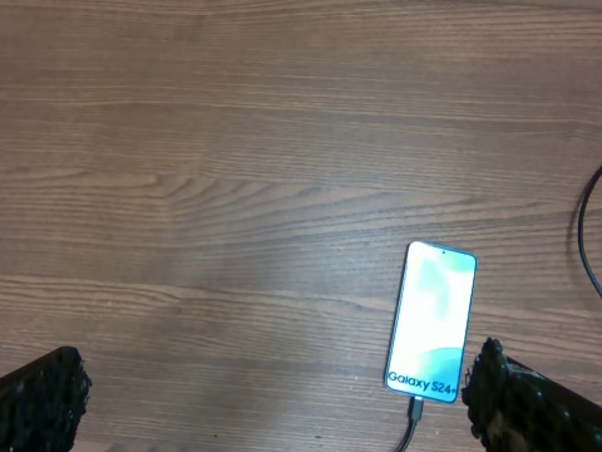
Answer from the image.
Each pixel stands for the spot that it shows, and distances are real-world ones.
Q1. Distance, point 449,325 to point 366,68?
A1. I get 31.2 cm.

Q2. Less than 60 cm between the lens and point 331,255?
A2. Yes.

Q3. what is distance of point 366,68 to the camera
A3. Close to 49.7 cm.

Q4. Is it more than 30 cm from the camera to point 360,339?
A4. Yes.

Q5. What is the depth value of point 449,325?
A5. Maybe 43.6 cm.

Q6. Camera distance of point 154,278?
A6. It's 43.7 cm away.

